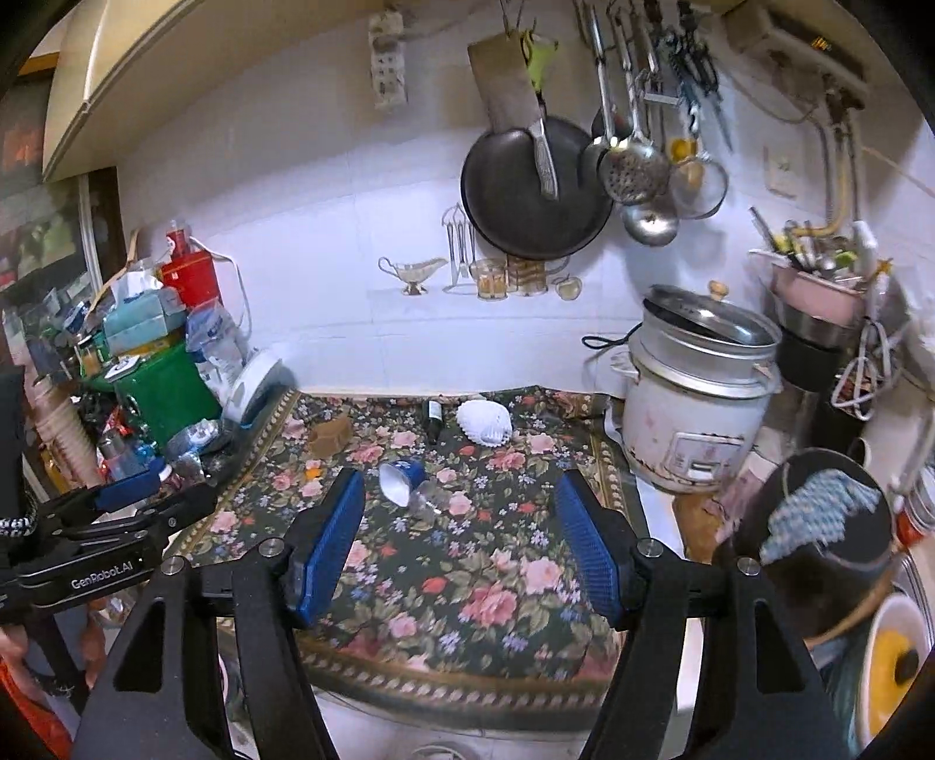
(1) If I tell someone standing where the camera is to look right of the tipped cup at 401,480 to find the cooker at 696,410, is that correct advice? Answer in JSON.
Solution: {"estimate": "yes"}
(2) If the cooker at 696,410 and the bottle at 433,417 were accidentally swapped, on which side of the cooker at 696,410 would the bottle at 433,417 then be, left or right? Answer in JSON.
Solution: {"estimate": "right"}
